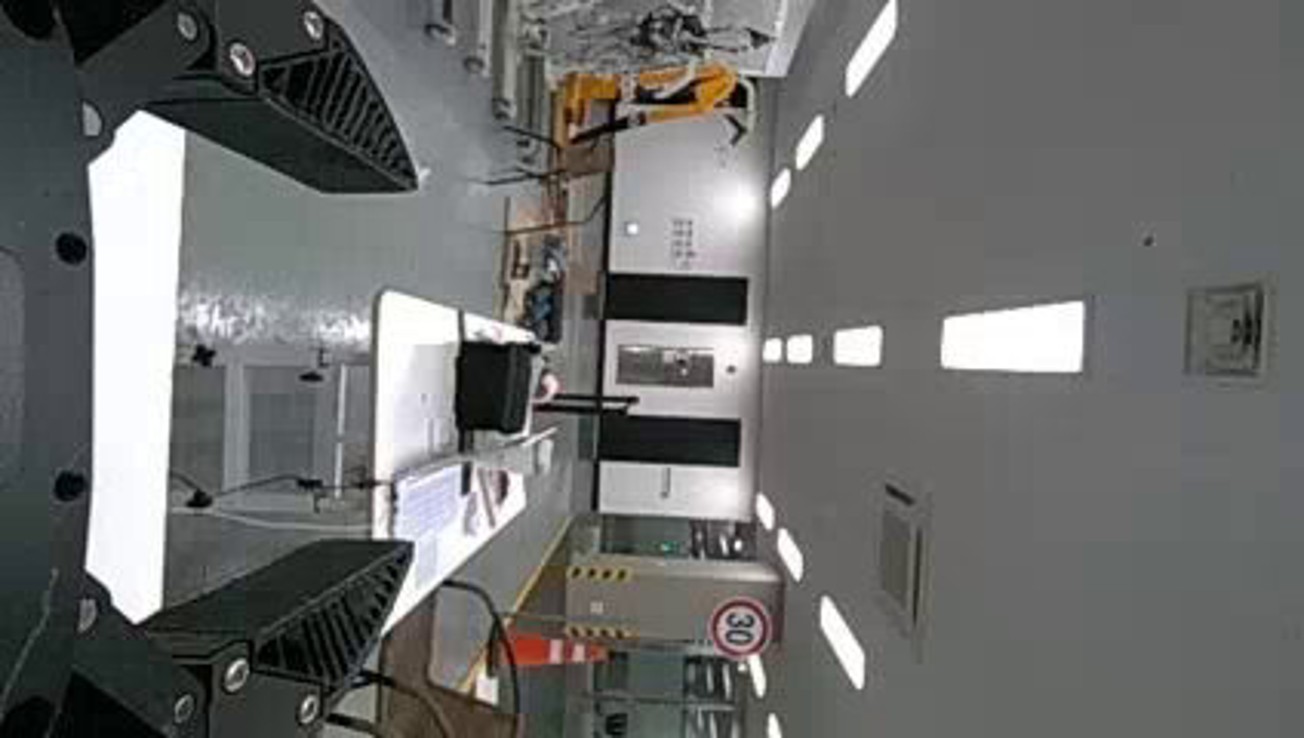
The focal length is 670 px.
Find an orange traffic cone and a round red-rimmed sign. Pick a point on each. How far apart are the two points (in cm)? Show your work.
Orange traffic cone: at (552, 650), depth ≈ 470.7 cm
Round red-rimmed sign: at (739, 628), depth ≈ 506.1 cm
Difference in the image plane ≈ 137.5 cm
Depth difference = 506.1 - 470.7 = 35.4 cm
Distance = √(difference in the image plane² + depth difference²) = √(137.5² + 35.4²) = 142.0 cm
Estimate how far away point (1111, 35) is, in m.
2.399
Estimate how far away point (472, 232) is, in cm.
387.5
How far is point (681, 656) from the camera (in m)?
10.150
